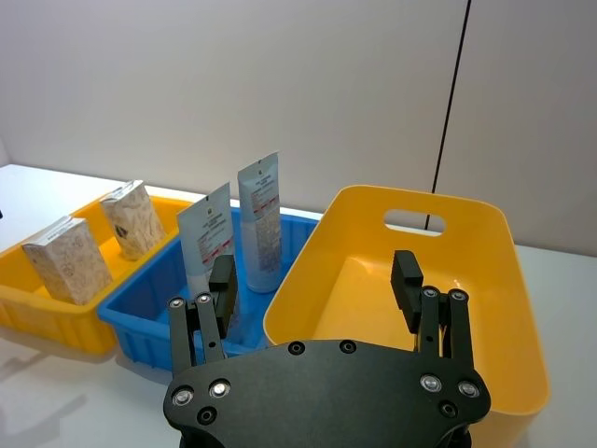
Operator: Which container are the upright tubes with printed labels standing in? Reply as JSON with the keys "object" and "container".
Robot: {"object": "tubes", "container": "blue bin"}
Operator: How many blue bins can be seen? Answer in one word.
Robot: One
Operator: Tell me if the whitish patterned soft pouch @ <68, 262> is beyond 6 inches from the camera. Yes or no?
Robot: Yes
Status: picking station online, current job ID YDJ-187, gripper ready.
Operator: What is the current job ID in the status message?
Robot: The current job ID is YDJ-187.
Operator: depth from camera for the large yellow bin @ <485, 271>
Tell me briefly.
Robot: It's 15.7 inches away.
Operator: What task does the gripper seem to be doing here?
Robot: It seems to be picking packaged items from the bins and moving them into another container.
